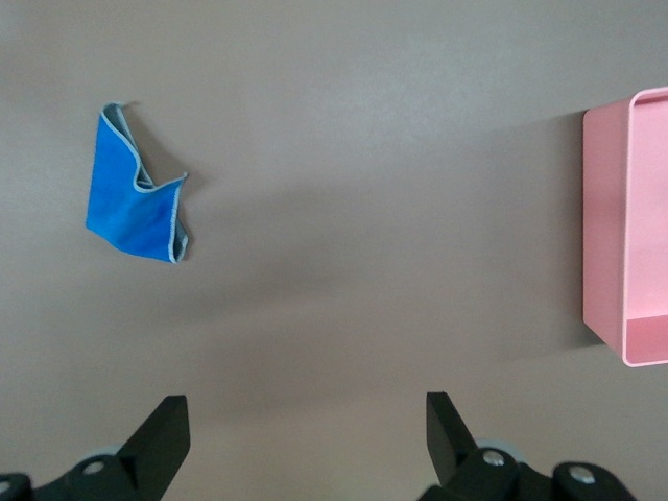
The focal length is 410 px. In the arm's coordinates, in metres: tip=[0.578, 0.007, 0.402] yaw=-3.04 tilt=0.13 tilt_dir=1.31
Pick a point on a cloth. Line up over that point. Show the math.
Cloth: at (135, 191)
Going straight down, the gripper lands at: (338, 226)
Gap right in the image: about -0.259 m
Gap up in the image: about 0.056 m
Image right, in the arm's axes = (cos(yaw), sin(yaw)) = (cos(-3.04), sin(-3.04)) = (-0.995, -0.101)
Image up, in the arm's axes = (-sin(yaw), cos(yaw)) = (0.101, -0.995)
Move = gap right * image right + gap up * image up = -0.259 * (-0.995, -0.101) + 0.056 * (0.101, -0.995) = (0.263, -0.030) m
Target = tip + move = (0.578, 0.007) + (0.263, -0.030) = (0.841, -0.023) m
Distance to move = sqrt(0.263^2 + (-0.030)^2) = 0.265 m
Lined up already (within 0.02 m)? 0.265 >= 0.02, so no
